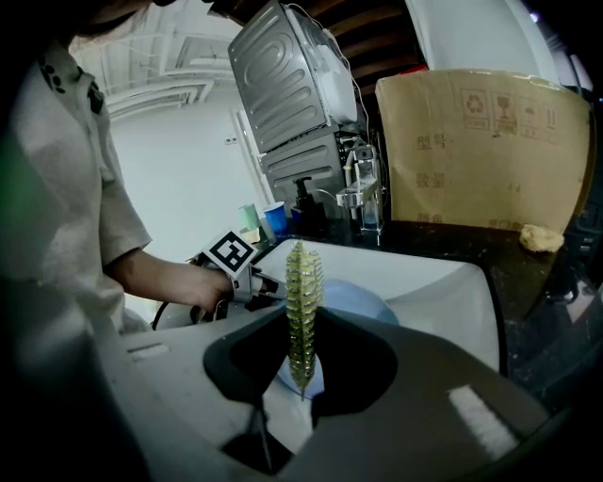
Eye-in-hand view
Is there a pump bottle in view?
Yes, a black one.
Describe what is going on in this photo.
A person in a light short-sleeved shirt stands at a counter, holding a device with a black-and-white square marker on it. In front of the camera, dark gripper jaws are around a greenish, ridged, see-through object, with a white basin and something round and blue behind it. Further back are a blue cup, a black pump bottle and a big sheet of cardboard.
how far away is the point at (369, 194) from the camera in this shot
Give it in mm. Roughly is fine. Digits only.
207
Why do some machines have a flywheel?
A flywheel stores spinning energy, which helps keep the machine's speed steady.
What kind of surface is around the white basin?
A dark, shiny countertop
The point @ (303, 312) is less than 50 millimeters from camera, true? Yes or no?
no
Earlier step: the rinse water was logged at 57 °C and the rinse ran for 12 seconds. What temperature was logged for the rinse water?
57 °C
The point at (191, 294) from the point @ (303, 312), distance, in mm? Roughly is fine. Digits only.
184
Does the camera see the point at (350, 244) from a shorter distance than the point at (191, 294)? Yes or no?
no
